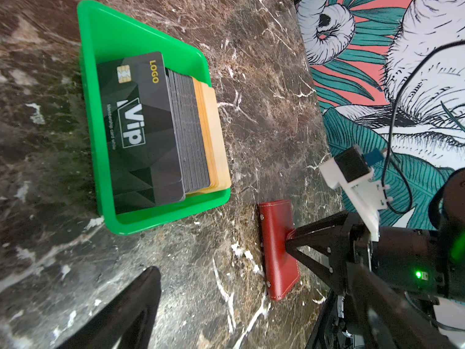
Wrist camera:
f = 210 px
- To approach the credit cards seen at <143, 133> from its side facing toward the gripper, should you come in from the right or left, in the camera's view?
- Right.
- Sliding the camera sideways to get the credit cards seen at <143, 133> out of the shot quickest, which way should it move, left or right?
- Right.
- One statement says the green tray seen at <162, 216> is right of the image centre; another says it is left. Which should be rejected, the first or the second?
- The first.
